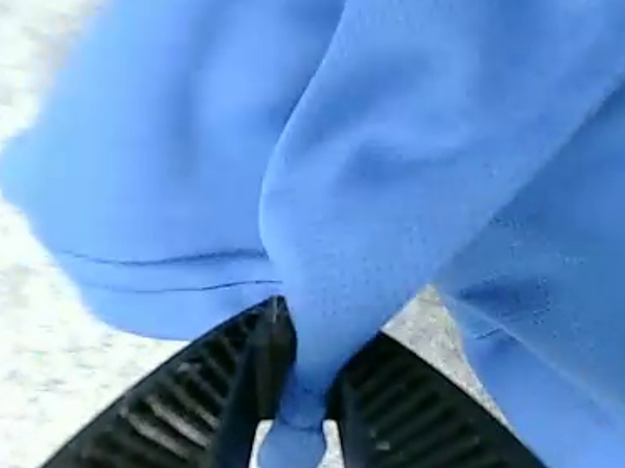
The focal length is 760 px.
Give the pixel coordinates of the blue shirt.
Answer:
(567, 87)

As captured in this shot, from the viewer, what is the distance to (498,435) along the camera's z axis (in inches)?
3.86

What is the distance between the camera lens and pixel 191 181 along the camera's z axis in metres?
0.148

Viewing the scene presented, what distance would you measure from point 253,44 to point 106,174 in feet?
0.129

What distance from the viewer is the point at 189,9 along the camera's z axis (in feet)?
0.442

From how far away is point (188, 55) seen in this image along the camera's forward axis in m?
0.138

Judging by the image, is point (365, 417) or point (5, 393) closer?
point (365, 417)

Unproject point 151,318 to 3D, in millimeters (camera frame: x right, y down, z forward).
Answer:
(-33, 17, 159)

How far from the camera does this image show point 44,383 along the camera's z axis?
19.7 cm

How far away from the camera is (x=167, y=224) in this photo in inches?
5.94

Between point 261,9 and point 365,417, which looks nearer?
point 365,417

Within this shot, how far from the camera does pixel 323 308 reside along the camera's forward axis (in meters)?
0.126

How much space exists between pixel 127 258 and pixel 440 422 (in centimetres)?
7.8

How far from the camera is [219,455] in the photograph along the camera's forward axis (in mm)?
97

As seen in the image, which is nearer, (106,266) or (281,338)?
(281,338)

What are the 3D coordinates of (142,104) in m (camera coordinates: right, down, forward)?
(-0.032, -0.024, 0.142)

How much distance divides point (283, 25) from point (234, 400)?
0.066 meters

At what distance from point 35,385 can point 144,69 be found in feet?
0.321
